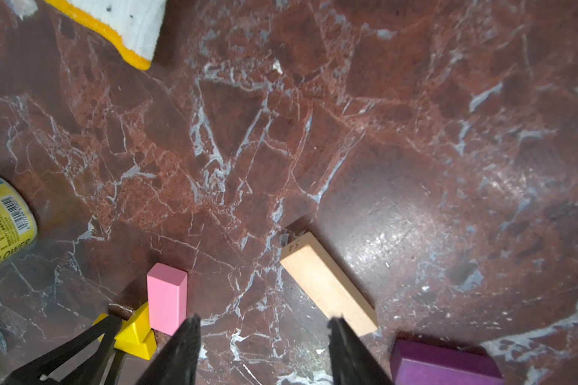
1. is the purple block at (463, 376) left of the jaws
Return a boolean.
False
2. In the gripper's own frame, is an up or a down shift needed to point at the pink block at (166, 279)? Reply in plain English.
For pointing at the pink block at (166, 279), the required vertical shift in gripper coordinates is down.
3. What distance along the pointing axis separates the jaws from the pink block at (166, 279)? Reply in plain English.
About 9 centimetres, forward only.
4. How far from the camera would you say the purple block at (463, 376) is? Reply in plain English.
The purple block at (463, 376) sits about 17 centimetres away.
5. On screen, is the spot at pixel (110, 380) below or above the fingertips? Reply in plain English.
The spot at pixel (110, 380) appears below the fingertips in the picture.
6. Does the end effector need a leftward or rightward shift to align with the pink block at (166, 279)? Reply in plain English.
Left for the pink block at (166, 279).
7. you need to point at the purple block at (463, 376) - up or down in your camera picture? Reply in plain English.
Shift down, then it points at the purple block at (463, 376).
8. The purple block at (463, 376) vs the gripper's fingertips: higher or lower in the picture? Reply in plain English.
In the picture, the purple block at (463, 376) appears lower than the gripper's fingertips.
